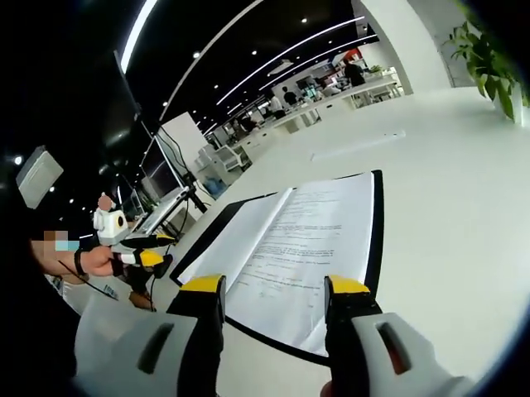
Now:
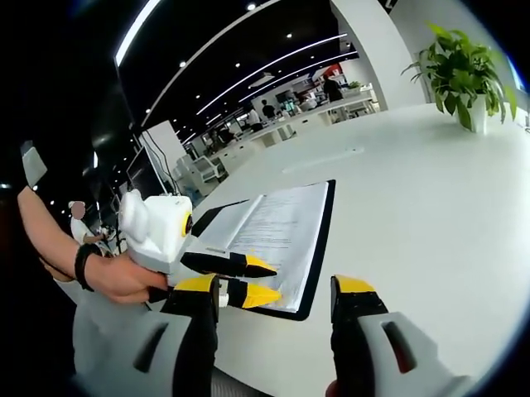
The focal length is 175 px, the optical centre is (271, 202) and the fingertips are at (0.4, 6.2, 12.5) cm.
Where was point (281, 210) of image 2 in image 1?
[318, 207]
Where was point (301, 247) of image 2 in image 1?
[350, 254]
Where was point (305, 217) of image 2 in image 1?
[350, 217]
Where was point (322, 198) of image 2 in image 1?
[369, 193]
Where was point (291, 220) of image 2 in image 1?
[333, 221]
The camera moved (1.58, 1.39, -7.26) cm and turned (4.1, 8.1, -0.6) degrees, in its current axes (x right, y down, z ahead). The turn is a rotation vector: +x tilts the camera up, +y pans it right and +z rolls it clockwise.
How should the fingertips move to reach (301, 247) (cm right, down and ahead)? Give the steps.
Match in image 1: (350, 254)
Lens distortion: too large to triangulate
Depth by eye ≈ 25.6 cm
Right of the camera ≈ 4.4 cm
Down from the camera ≈ 6.9 cm
Offset = (right, down, depth) - fingertips = (4.4, 6.9, 25.6) - (0.4, 6.2, 12.5) = (4.0, 0.7, 13.1) cm
Between the fingers? no
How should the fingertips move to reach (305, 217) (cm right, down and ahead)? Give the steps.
Match in image 1: (350, 217)
Lens distortion: too large to triangulate
Depth by eye ≈ 31.4 cm
Right of the camera = (x - centre x) * depth / focal length = (305 - 271) * 31.4 / 175 = 6.1 cm
Down from the camera = (y - centre y) * depth / focal length = (217 - 202) * 31.4 / 175 = 2.7 cm
Offset = (right, down, depth) - fingertips = (6.1, 2.7, 31.4) - (0.4, 6.2, 12.5) = (5.7, -3.5, 18.9) cm
Between the fingers? no
